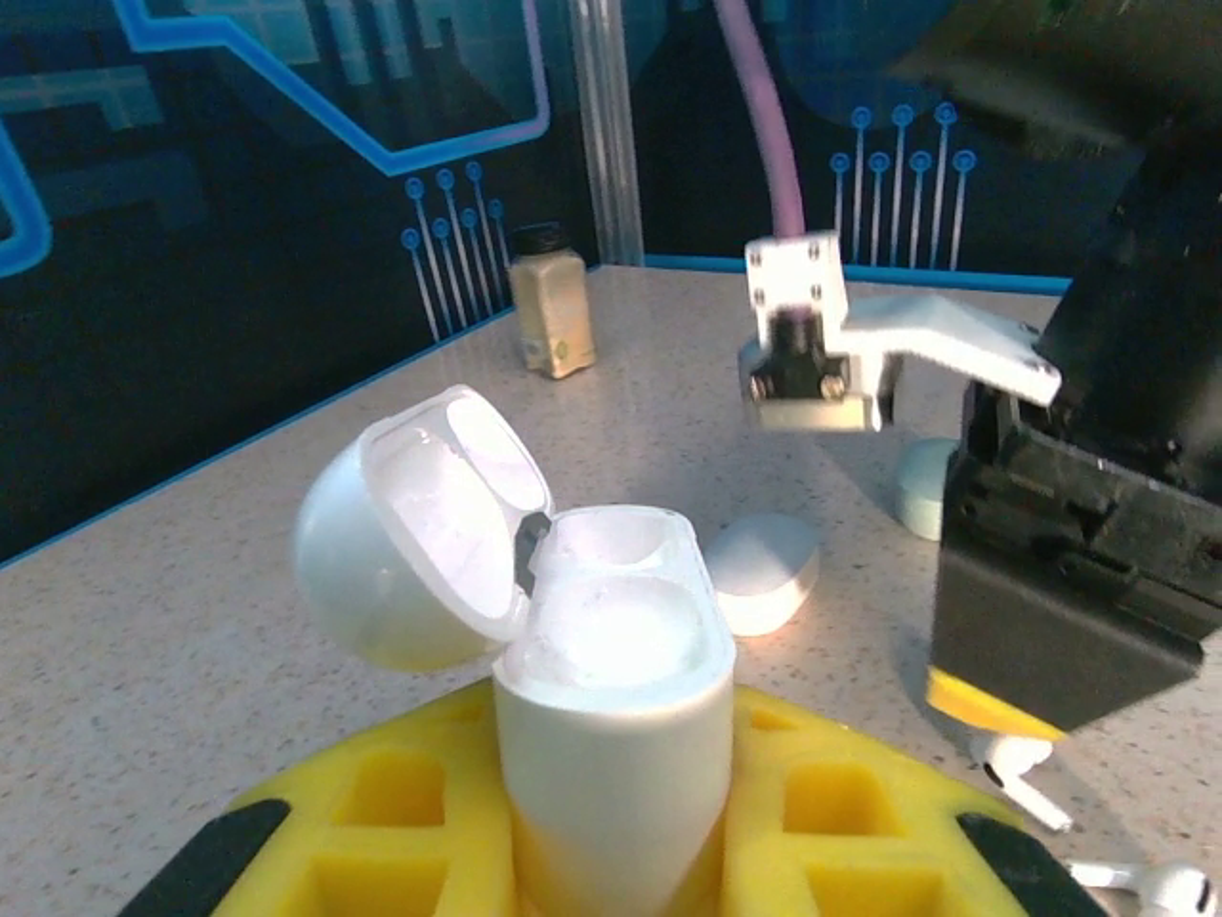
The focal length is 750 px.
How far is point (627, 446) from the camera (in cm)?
45.1
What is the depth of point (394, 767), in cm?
6.8
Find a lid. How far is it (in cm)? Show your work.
Position in the image: (426, 516)
Opposite edges: (373, 426), (477, 654)
Apparent span = √((477 − 373)² + (654 − 426)²) = 251 px
True span ≈ 2.1 cm
Depth = focal length × true span / apparent span = 750 × 2.1 / 251 = 6.3 cm
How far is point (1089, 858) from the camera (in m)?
0.20
